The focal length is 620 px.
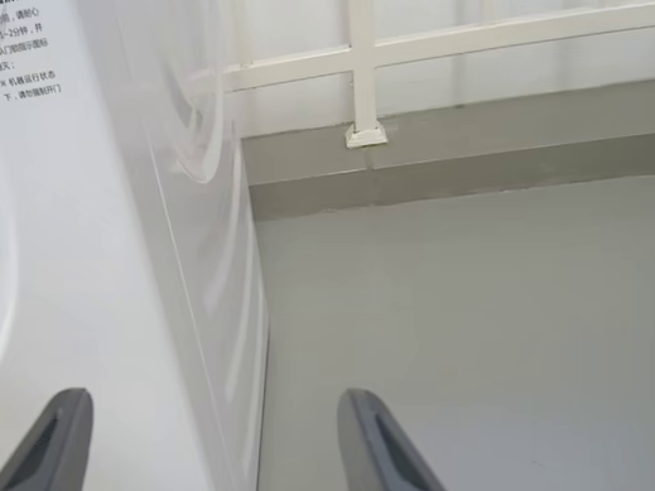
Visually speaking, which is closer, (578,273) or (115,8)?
(115,8)

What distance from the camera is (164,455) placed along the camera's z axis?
391 millimetres

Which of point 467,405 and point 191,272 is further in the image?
point 467,405

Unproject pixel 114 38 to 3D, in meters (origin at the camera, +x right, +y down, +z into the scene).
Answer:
(-0.102, -0.101, 0.295)

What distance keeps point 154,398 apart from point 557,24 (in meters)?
0.97

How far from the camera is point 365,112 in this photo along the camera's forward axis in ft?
3.65

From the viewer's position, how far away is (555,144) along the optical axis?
1087mm

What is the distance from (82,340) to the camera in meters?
0.34

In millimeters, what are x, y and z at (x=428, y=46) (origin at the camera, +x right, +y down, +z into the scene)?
(155, -317, 1082)

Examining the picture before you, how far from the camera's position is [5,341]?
0.34m

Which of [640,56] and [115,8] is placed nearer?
[115,8]

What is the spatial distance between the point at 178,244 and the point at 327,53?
75.6 cm

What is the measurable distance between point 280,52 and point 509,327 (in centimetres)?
58.5

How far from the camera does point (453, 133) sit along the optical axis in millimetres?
1168

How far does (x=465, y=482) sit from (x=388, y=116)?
75.2cm

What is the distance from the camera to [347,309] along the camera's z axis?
2.861 ft

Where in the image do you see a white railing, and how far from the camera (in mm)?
(533,29), 1094 mm

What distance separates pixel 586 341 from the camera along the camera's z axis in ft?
2.51
